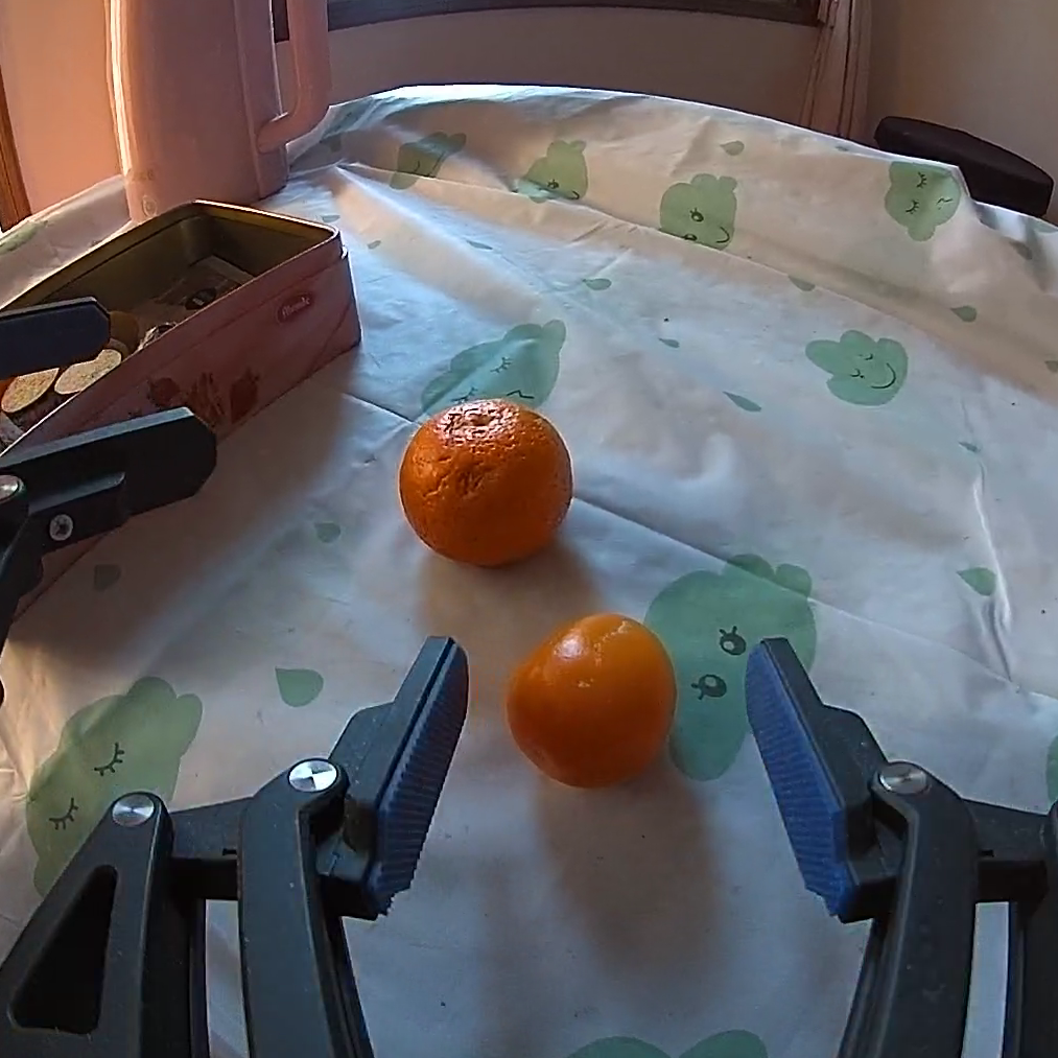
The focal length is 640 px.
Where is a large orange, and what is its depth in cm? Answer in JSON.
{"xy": [488, 469], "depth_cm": 15.2}
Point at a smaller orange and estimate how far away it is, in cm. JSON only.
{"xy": [592, 701], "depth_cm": 11.4}
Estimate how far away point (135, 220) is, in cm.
36.5
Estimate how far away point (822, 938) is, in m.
0.102
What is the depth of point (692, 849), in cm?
11.8
